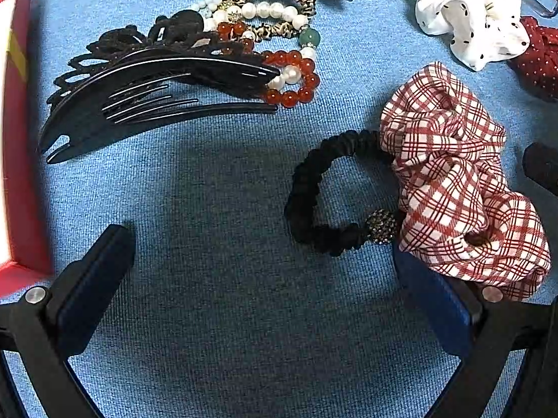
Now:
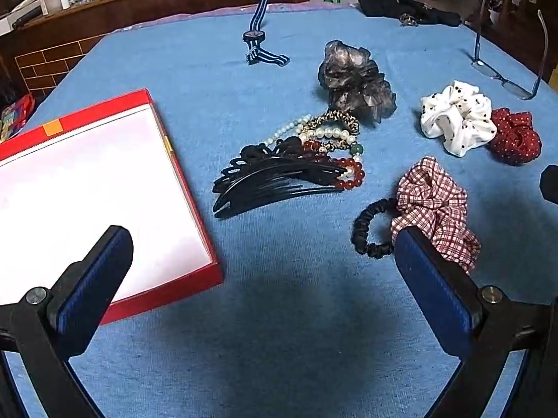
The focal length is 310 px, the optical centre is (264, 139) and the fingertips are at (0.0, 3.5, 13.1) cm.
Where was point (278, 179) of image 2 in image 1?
[152, 88]
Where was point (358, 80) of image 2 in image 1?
out of view
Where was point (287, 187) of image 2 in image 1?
[171, 101]
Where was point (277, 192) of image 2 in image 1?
[153, 112]
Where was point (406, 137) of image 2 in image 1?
[392, 29]
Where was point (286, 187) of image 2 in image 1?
[169, 101]
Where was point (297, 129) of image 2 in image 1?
[213, 4]
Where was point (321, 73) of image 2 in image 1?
out of view
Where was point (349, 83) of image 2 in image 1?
out of view
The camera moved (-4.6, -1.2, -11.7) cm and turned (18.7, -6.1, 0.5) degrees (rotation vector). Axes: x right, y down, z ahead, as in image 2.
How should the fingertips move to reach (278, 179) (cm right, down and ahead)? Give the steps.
In image 1: (152, 88)
Lens distortion: small
Corrected for the turn = (152, 88) rotated by (-18.7, 6.1, -0.5) degrees = (188, 191)
Parallax in x = 188 - 278 = -90 px
Pixels from centre = 188 - 264 = -76 px
Depth = (focal length * move right - pixels from centre * move ahead) / parallax = (310 * (-4.6) - (-76) * (-11.7)) / (-90) = (-1426 - 889.2) / (-90) = -2315.2 / (-90) = 25.7 cm
Right of the camera = (x - centre x) * depth / focal length = (278 - 264) * 25.7 / 310 = 1.2 cm
Down from the camera = (y - centre y) * depth / focal length = (179 - 139) * 25.7 / 310 = 3.3 cm
From the fingertips = (right, down, depth) - fingertips = (1.2, 3.3, 25.7) - (0.0, 3.5, 13.1) = (1.2, -0.2, 12.6) cm
Between the fingers? no
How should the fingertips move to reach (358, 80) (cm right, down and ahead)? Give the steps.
In image 1: out of view, so can't triangulate
Depth by eye ≈ 33.0 cm
Right of the camera ≈ 10.5 cm
Down from the camera ≈ -6.6 cm
From the fingertips = (right, down, depth) - fingertips = (10.5, -6.6, 33.0) - (0.0, 3.5, 13.1) = (10.5, -10.1, 19.9) cm
Between the fingers? no
